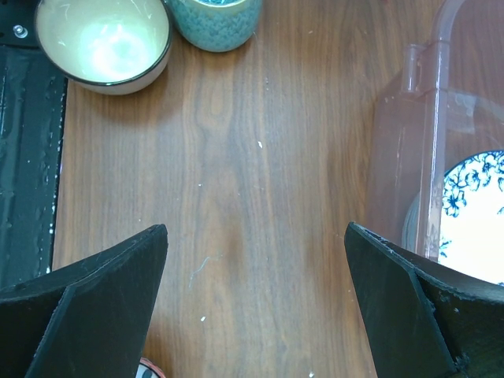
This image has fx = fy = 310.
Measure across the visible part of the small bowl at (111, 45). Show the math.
Physical span ≈ 12.2 cm
Edges: (41, 47), (170, 47)
Span in pixels = 170 - 41 = 129 px
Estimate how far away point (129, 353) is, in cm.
10.6
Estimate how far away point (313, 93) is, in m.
0.401
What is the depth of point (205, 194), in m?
0.363
